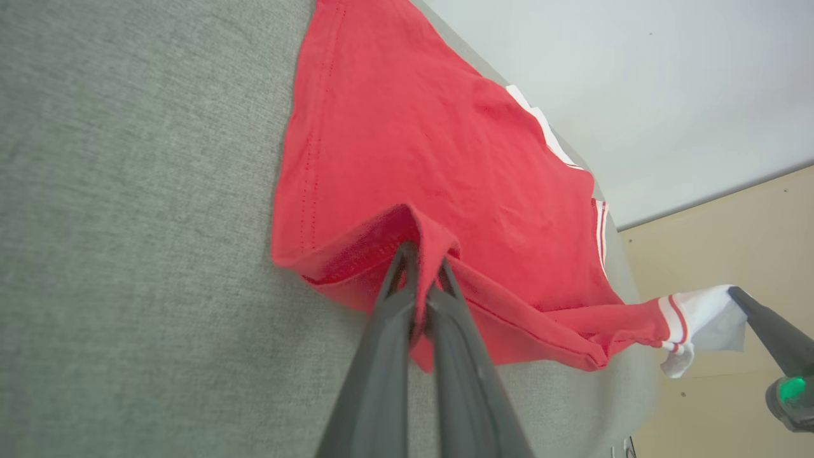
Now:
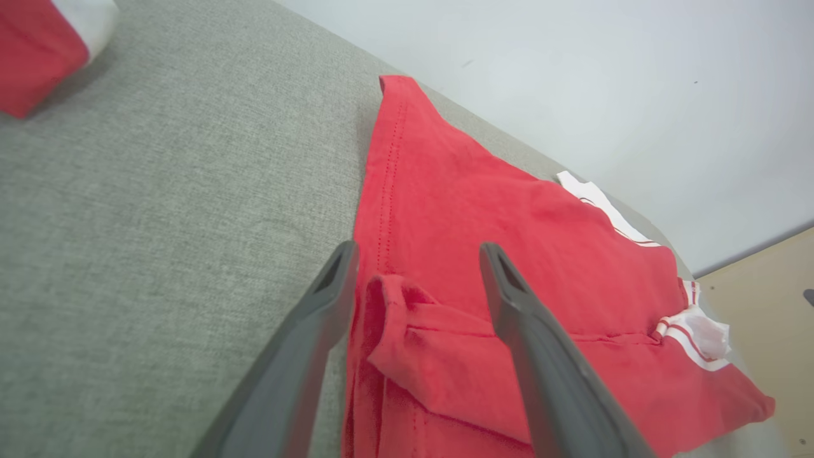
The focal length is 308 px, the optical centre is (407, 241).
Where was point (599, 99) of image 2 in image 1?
[559, 33]
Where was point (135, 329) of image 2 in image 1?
[90, 63]
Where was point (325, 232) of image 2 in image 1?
[271, 47]
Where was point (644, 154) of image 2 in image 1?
[592, 100]
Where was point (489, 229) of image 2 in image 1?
[429, 101]
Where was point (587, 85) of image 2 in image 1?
[550, 15]
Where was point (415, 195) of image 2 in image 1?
[362, 48]
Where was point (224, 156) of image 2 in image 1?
out of view
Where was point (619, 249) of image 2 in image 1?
[545, 158]
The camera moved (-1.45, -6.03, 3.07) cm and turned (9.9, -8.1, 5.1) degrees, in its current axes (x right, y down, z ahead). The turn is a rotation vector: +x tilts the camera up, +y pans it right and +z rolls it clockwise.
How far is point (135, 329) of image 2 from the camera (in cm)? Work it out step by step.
In image 1: (90, 63)
Lens distortion: too large to triangulate
Estimated depth: about 9.1 cm
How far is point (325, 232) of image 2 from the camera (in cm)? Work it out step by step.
In image 1: (271, 47)
Lens distortion: small
Without the rotation = (271, 47) rotated by (-9.9, 8.1, -5.1) degrees = (317, 131)
Parallax in y = 131 - 232 = -101 px
Pixels from centre = 131 - 241 = -110 px
Depth = (focal length * move down - pixels from centre * move ahead) / parallax = (308 * (-6.03) - (-110) * 3.07) / (-101) = (-1857.24 - (-337.7)) / (-101) = -1519.54 / (-101) = 15.0 cm
